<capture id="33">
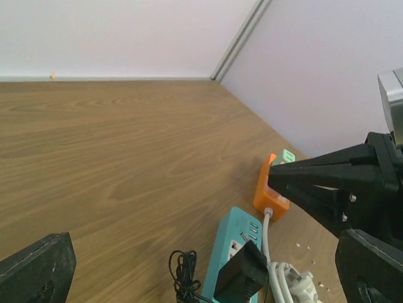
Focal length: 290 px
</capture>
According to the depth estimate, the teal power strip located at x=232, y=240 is fourteen inches from the camera.
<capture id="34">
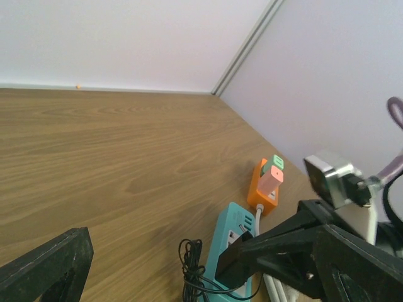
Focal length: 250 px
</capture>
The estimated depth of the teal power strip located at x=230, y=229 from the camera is thirteen inches.
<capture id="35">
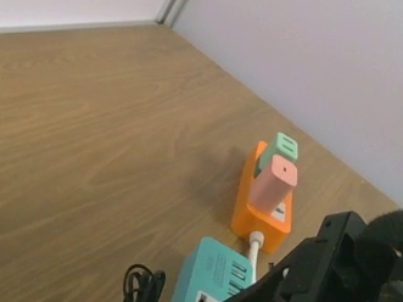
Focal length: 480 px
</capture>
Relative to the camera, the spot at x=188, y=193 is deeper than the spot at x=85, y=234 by five inches.
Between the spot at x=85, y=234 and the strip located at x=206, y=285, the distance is four inches.
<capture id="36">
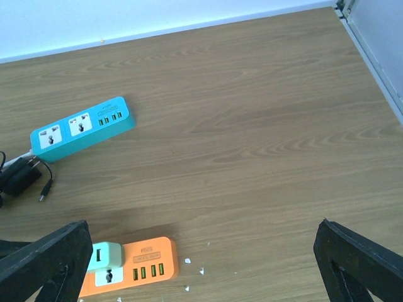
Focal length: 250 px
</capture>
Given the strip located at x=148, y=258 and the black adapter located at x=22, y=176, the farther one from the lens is the black adapter.
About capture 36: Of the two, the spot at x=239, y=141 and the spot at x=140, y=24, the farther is the spot at x=140, y=24.
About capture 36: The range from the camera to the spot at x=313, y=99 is sixteen inches.
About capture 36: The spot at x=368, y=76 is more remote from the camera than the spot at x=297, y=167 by two inches.
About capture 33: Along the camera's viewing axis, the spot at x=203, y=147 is twenty-one inches out.
